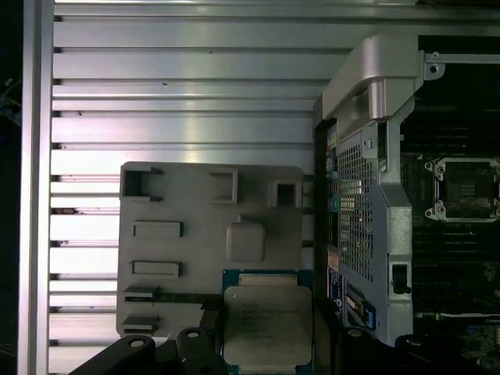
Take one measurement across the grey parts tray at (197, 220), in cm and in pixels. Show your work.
True size ≈ 21.9 cm
Opposite edges: (118, 248), (302, 254)
Size in the image = √((302 − 118)² + (254 − 248)²) = 184 px
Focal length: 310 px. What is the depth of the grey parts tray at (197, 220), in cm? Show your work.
Distance = focal length × true size / size in the image = 310 × 21.9 / 184 = 36.9 cm
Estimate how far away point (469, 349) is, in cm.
35.8
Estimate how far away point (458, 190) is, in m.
0.358
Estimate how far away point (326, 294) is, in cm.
35.8
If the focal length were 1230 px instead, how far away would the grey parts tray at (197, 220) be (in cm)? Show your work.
Distance = focal length × true size / size in the image = 1230 × 21.9 / 184 = 146.4 cm
